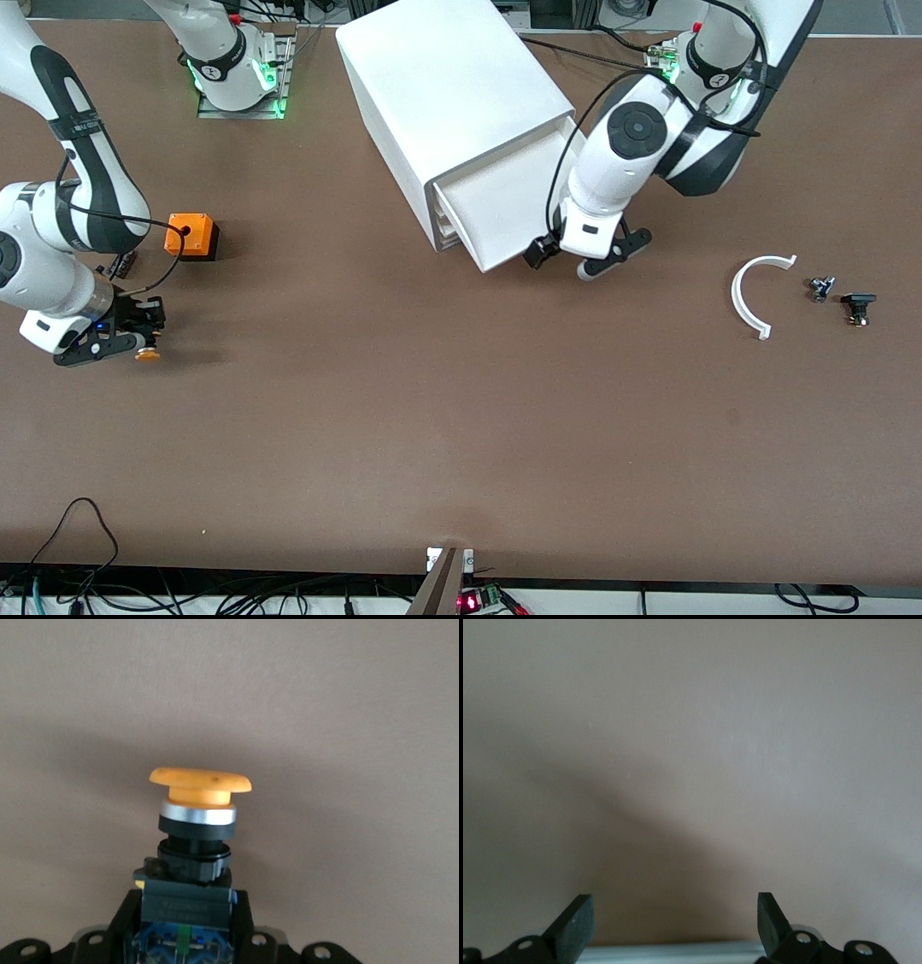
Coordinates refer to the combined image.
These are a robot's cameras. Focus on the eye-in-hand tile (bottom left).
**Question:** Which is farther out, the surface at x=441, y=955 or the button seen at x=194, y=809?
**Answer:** The surface at x=441, y=955

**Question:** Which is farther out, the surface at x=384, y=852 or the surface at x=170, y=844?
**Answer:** The surface at x=384, y=852

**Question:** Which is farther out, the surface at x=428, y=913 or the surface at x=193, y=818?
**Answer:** The surface at x=428, y=913

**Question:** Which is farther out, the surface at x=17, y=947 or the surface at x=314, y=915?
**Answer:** The surface at x=314, y=915

